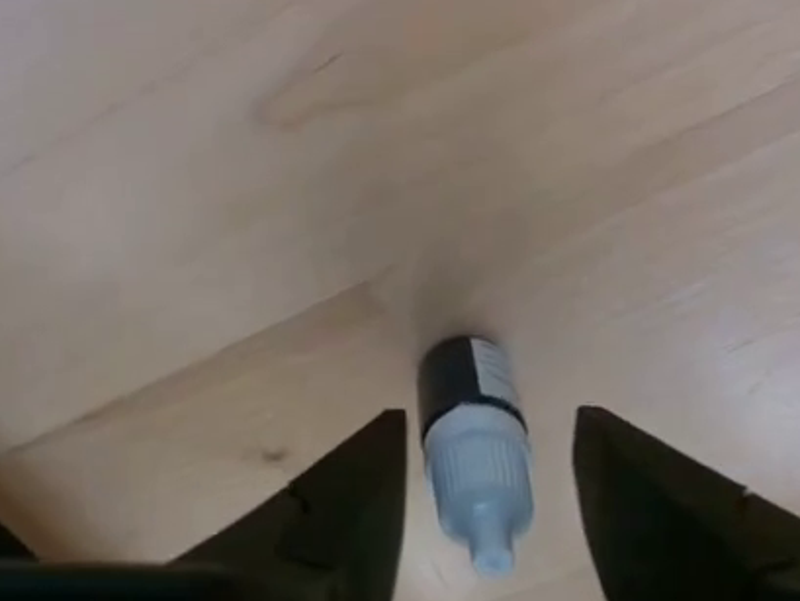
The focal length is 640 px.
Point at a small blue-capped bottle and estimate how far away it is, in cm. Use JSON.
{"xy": [474, 431], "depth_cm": 10.9}
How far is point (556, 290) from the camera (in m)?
0.13
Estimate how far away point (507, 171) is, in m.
0.11
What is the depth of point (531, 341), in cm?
13.1
